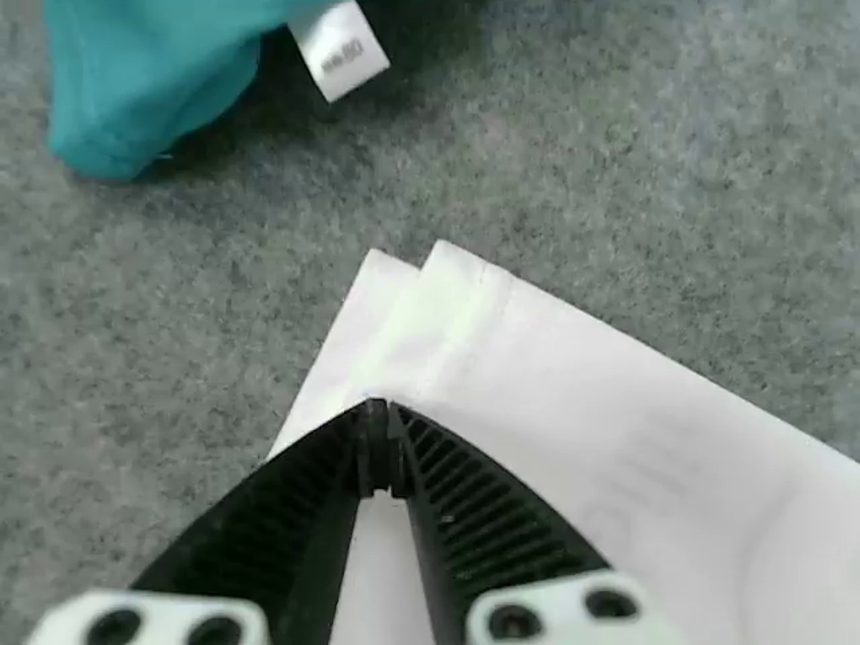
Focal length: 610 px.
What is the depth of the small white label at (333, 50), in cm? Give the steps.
Real span ≈ 1.4 cm
Edge pixels: (306, 65), (373, 30)
Span in pixels = √((373 − 306)² + (65 − 30)²) = 76 px
Depth = focal length × real span ÷ span in pixels = 610 × 1.4 ÷ 76 = 11.2 cm
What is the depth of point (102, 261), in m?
0.136
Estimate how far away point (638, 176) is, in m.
0.149
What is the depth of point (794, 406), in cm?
14.8
